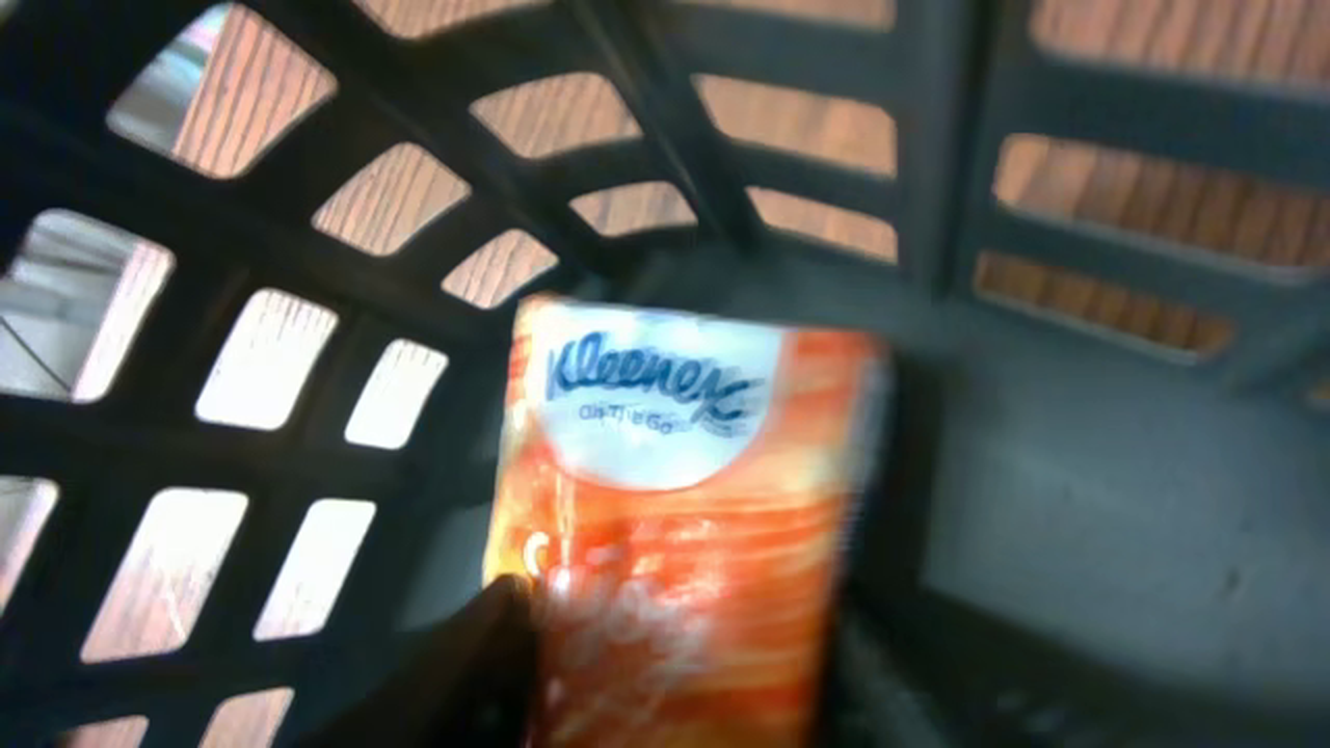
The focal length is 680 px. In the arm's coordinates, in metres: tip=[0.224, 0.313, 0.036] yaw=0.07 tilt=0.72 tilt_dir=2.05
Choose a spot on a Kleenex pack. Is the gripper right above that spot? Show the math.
Kleenex pack: at (676, 543)
Spot straight below the gripper: (662, 614)
Error right in the picture ≈ 0.007 m
Error up in the picture ≈ 0.011 m
Picture right, in the arm's axes = (cos(yaw), sin(yaw)) = (cos(0.07), sin(0.07)) = (0.998, 0.070)
Picture up, in the arm's axes = (-sin(yaw), cos(yaw)) = (-0.070, 0.998)
Move = error right * picture right + error up * picture up = 0.007 * (0.998, 0.070) + 0.011 * (-0.070, 0.998) = (0.006, 0.011) m
New position = tip + move = (0.224, 0.313) + (0.006, 0.011) = (0.230, 0.324) m
Length of the move = sqrt(0.006^2 + 0.011^2) = 0.013 m
Lined up (within 0.02 m)? 0.013 < 0.02, so yes
